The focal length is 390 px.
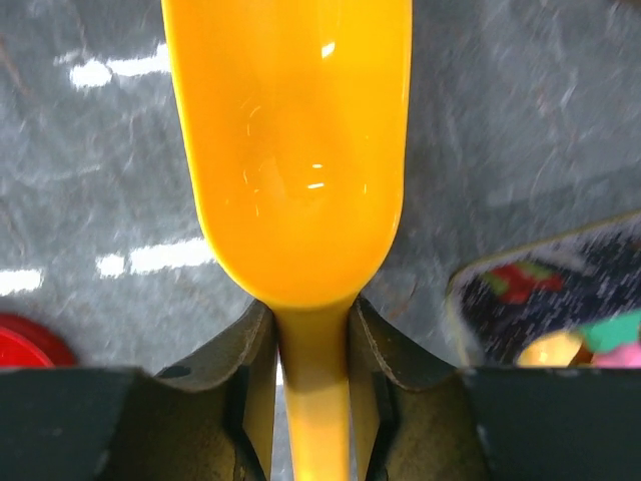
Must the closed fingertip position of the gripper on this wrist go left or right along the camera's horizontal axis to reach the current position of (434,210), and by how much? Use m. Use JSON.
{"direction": "right", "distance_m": 0.047}

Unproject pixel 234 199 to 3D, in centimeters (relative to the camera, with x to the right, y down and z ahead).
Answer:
(-2.4, -1.2, 11.3)

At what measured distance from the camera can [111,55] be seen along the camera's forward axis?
5.37 inches

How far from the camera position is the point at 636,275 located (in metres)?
0.119

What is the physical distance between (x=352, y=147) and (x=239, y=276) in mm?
51

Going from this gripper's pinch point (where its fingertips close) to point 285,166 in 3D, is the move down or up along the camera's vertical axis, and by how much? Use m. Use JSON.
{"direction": "up", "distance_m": 0.044}

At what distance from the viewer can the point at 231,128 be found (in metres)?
0.114

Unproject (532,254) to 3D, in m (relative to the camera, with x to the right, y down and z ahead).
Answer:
(0.083, 0.005, 0.152)

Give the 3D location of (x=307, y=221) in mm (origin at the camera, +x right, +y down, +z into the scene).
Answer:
(-3, -6, 119)

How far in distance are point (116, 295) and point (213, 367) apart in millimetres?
107

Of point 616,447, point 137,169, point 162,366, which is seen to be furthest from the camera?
point 162,366

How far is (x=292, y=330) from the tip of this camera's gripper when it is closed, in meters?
0.030

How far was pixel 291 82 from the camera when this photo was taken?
0.119m

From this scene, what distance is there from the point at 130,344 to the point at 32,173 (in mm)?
79

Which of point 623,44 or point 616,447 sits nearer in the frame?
point 616,447

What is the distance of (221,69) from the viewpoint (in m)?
0.108

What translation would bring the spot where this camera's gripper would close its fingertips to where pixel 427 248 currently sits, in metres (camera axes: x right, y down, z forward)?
(0.045, -0.018, 0.008)

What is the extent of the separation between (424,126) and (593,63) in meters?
0.062

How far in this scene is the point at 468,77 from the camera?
13.8 centimetres

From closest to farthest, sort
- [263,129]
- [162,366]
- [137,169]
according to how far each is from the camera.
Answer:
[263,129], [137,169], [162,366]

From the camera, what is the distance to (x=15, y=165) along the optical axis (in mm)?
148

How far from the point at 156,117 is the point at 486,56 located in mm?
120

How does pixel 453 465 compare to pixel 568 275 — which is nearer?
pixel 453 465

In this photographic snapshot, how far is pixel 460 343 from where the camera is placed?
148 millimetres

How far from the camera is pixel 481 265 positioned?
158mm

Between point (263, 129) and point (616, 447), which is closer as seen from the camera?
point (616, 447)

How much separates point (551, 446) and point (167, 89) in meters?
0.149
